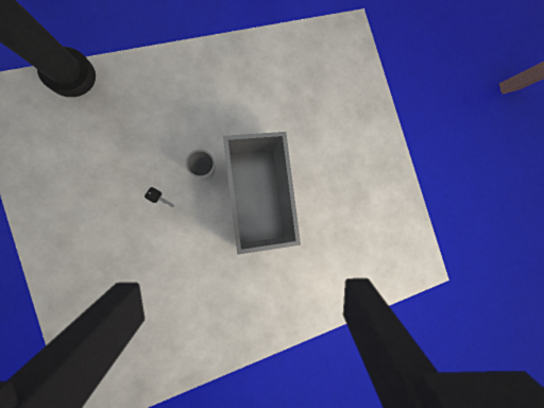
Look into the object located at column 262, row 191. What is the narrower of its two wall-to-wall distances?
approximately 0.095 m

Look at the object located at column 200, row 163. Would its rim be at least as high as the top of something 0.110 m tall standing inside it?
no

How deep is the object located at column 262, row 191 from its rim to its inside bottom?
approximately 0.096 m

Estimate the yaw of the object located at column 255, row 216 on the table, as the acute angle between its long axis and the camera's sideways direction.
approximately 83 degrees

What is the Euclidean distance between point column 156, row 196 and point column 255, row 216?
approximately 0.200 m

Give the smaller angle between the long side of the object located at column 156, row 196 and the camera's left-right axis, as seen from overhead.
approximately 30 degrees

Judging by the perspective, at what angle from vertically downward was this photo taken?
approximately 10 degrees

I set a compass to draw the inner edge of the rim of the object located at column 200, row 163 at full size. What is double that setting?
approximately 0.044 m

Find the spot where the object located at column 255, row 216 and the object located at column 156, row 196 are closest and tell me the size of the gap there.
approximately 0.112 m

